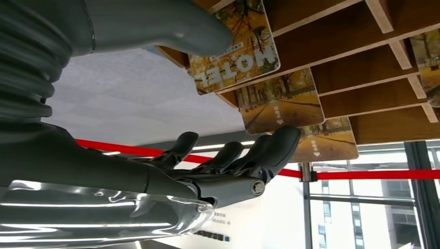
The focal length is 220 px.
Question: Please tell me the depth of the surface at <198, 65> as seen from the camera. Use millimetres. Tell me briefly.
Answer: The camera sees the surface at <198, 65> at a depth of 139 millimeters.

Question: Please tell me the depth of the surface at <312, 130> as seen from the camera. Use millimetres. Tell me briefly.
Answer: The camera sees the surface at <312, 130> at a depth of 174 millimeters.

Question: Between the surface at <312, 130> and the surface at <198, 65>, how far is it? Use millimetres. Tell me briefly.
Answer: A string stretched from the surface at <198, 65> to the surface at <312, 130> would measure 101 millimeters.

